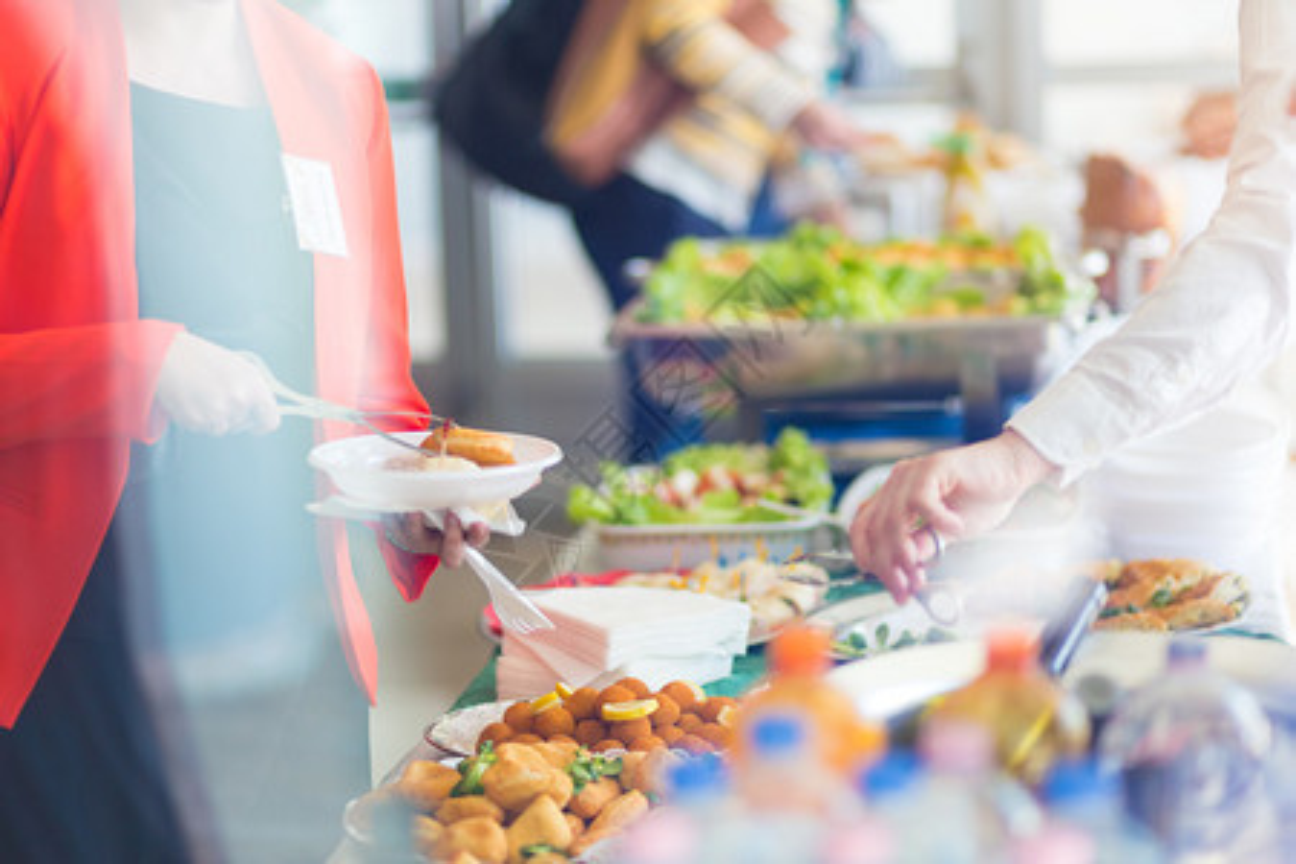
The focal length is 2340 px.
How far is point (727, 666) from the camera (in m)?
1.969
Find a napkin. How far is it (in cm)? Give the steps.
Position in the image: (623, 640)
Edges: (499, 658), (750, 626)
Apparent span = √((750 − 499)² + (658 − 626)²) = 253 px
True span ≈ 20.6 cm
Distance = focal length × true span ÷ apparent span = 2340 × 20.6 ÷ 253 = 190.5 cm
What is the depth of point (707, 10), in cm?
368.6
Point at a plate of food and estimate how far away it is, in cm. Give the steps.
Position in the image: (715, 580)
Edges: (482, 612), (828, 588)
Apparent span = √((828 − 482)² + (612 − 588)²) = 347 px
True span ≈ 31.8 cm
Distance = focal length × true span ÷ apparent span = 2340 × 31.8 ÷ 347 = 214.4 cm
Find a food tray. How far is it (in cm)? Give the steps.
Position in the image: (859, 352)
Edges: (612, 341), (1067, 352)
Apparent span = √((1067 − 612)² + (352 − 341)²) = 455 px
True span ≈ 59.1 cm
Distance = focal length × true span ÷ apparent span = 2340 × 59.1 ÷ 455 = 303.9 cm
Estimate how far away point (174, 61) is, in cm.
172.2
